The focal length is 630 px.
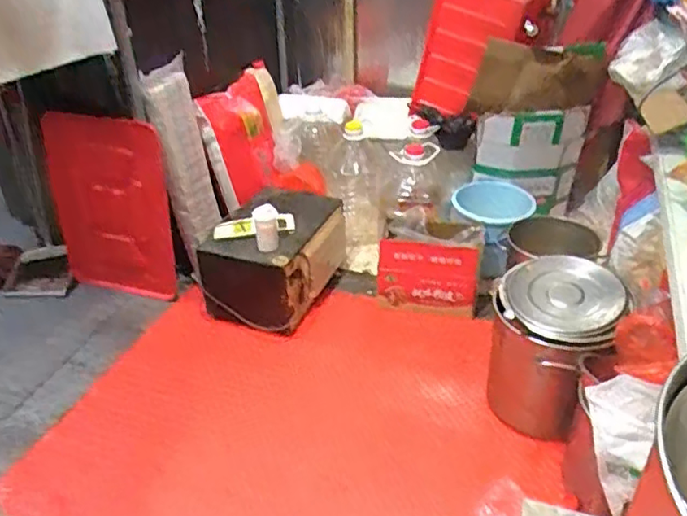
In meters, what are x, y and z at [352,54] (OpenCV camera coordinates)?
(0.034, -0.773, 2.394)

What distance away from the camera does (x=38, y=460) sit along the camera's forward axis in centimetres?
167.1

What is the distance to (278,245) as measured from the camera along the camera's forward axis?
205.5 centimetres

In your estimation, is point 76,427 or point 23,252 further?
point 23,252

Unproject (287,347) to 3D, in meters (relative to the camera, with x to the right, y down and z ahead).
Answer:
(-0.182, 0.291, 2.039)

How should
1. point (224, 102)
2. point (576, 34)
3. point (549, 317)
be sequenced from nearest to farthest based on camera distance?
point (549, 317) → point (576, 34) → point (224, 102)

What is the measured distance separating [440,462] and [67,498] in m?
0.972

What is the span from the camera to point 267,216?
6.462ft

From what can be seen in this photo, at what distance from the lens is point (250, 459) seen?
1766mm

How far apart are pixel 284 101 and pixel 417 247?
2.509ft

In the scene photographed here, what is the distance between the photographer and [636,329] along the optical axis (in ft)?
4.674

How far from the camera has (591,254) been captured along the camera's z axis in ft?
6.724

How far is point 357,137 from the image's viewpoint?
2278 millimetres

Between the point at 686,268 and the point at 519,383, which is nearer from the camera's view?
the point at 686,268

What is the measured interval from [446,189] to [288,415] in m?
1.009

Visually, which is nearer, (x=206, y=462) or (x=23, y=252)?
(x=206, y=462)

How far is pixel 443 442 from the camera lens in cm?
174.0

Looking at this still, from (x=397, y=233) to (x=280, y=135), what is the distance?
0.647 metres

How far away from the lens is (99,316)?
217.3cm

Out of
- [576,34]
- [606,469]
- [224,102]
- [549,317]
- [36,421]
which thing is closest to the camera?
[606,469]

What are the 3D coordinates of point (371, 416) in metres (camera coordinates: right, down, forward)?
(0.084, 0.467, 1.853)

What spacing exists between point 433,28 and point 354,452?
1376 millimetres

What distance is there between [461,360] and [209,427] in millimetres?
794
